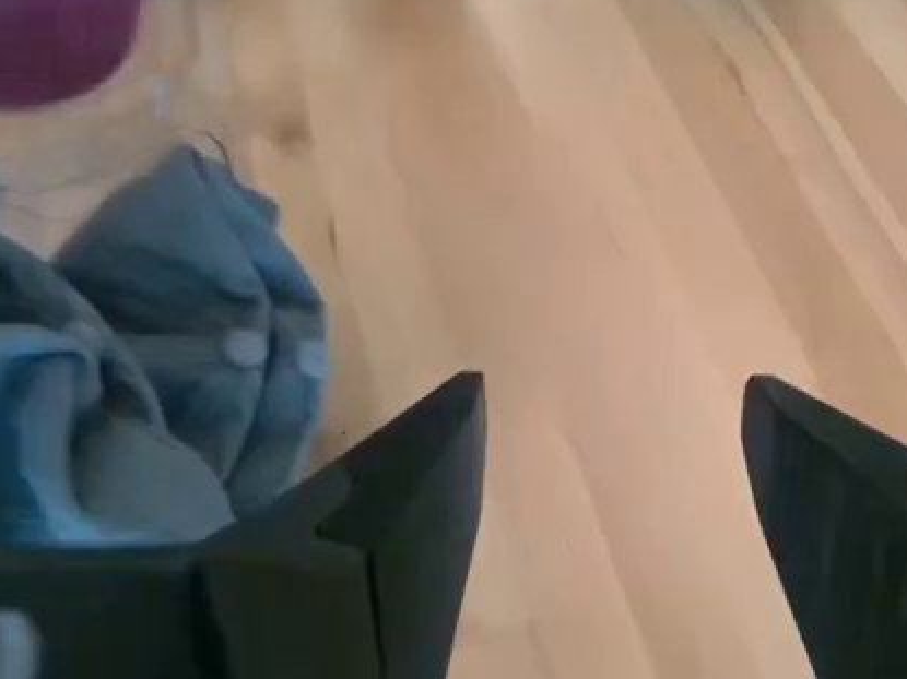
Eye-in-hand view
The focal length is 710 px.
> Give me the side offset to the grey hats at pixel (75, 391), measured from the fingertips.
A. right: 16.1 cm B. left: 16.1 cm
B
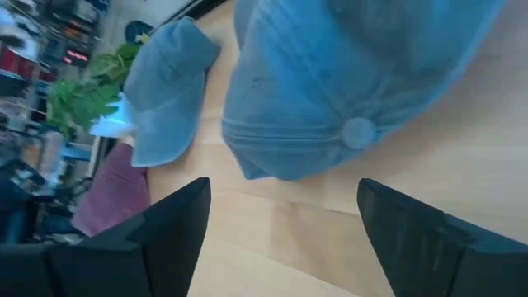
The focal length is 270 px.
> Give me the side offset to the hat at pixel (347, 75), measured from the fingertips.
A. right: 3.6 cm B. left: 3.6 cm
A
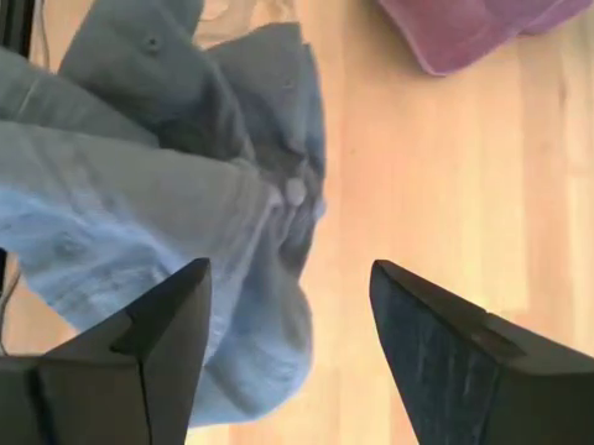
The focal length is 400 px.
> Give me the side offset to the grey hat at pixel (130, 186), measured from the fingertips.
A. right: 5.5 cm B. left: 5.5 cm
B
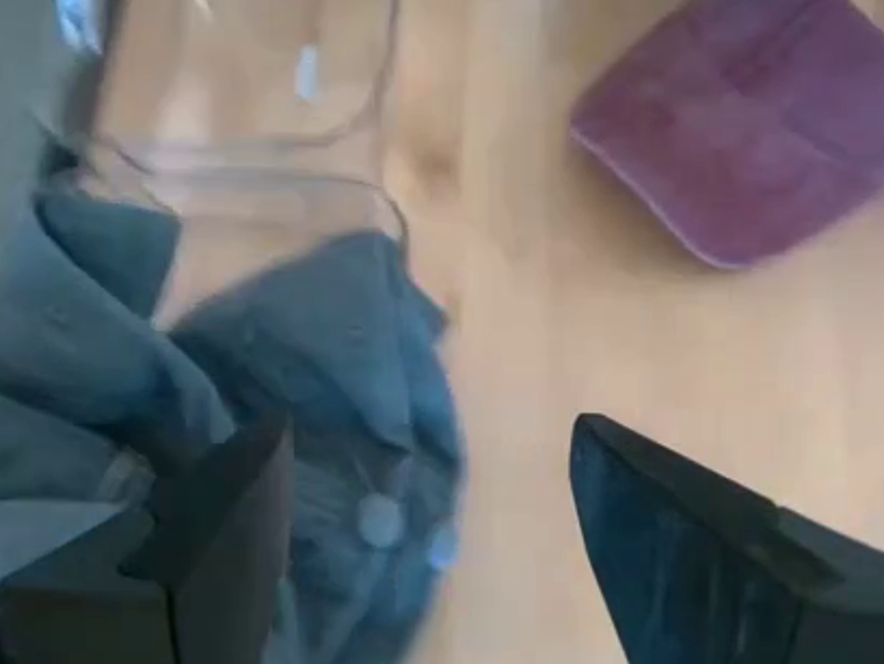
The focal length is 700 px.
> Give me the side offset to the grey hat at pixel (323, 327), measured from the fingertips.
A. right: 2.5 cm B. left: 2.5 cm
B
